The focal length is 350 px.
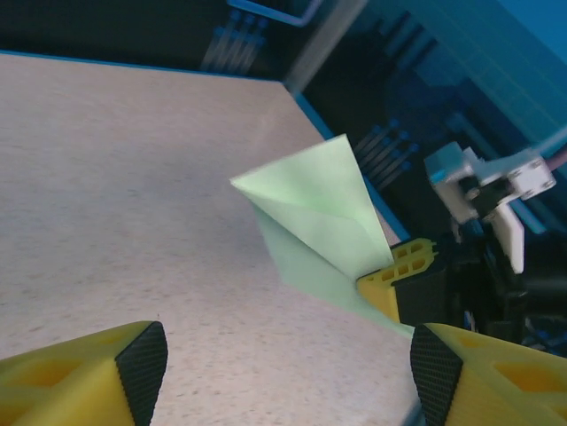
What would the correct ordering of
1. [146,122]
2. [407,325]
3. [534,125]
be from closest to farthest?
[407,325] < [146,122] < [534,125]

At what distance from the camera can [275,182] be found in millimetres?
247

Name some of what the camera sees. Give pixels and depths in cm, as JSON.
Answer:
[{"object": "plane", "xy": [319, 213], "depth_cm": 25.1}]

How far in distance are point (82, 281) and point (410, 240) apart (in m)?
0.33

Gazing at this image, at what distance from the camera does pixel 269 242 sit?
0.29m

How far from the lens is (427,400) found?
8.3 cm

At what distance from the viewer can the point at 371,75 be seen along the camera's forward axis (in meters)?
0.81

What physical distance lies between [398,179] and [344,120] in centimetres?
20.6

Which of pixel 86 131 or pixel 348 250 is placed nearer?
pixel 348 250

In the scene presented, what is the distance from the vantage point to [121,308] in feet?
1.20

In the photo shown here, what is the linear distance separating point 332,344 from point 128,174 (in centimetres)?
37.1

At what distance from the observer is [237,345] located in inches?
16.23

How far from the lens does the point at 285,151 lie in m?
0.71

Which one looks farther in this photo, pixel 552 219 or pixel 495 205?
pixel 552 219

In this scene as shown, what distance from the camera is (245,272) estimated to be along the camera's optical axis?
48.1cm

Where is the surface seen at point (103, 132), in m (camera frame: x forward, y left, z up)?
(0.486, 0.256, 0.113)

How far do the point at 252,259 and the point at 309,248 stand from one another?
24.0cm

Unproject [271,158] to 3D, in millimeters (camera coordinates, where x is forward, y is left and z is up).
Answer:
(672, 23, 105)
